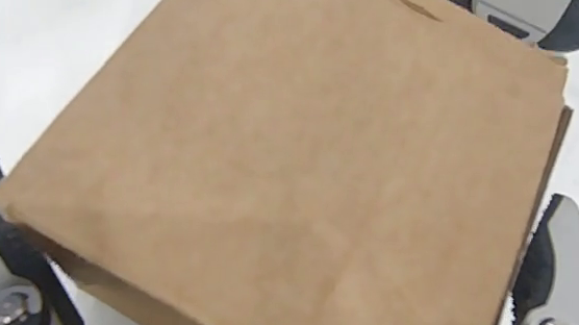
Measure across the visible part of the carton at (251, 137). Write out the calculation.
Physical size ≈ 8.5 cm
Edges: (110, 58), (509, 283)
Size in pixels = √((509 - 110)² + (283 - 58)²) = 458 px
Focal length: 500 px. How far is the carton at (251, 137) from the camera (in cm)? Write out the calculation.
Depth = focal length × physical size / size in pixels = 500 × 8.5 / 458 = 9.3 cm
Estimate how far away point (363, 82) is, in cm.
9.8
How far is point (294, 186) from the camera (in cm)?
8.7
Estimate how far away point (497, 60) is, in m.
0.11
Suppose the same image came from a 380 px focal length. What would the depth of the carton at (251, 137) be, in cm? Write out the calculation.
Depth = focal length × physical size / size in pixels = 380 × 8.5 / 458 = 7.1 cm
